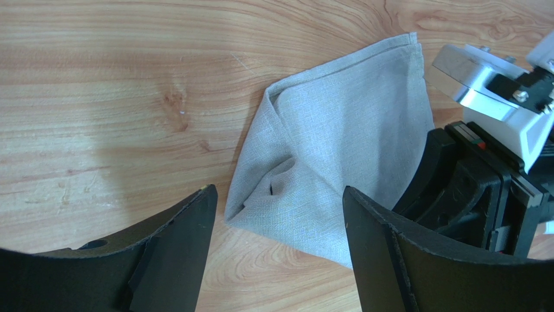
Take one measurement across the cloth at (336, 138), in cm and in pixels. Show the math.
Actual size ≈ 18.7 cm
Endpoints: (294, 247), (374, 44)
Apparent size = √((374 - 294)² + (247 - 44)²) = 218 px
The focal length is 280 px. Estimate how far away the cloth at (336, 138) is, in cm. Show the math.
Depth = focal length × actual size / apparent size = 280 × 18.7 / 218 = 24.0 cm
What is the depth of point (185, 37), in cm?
17.8
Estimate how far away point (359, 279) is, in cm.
11.8
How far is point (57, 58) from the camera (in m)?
0.150
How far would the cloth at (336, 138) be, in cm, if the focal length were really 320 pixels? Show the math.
Depth = focal length × actual size / apparent size = 320 × 18.7 / 218 = 27.4 cm
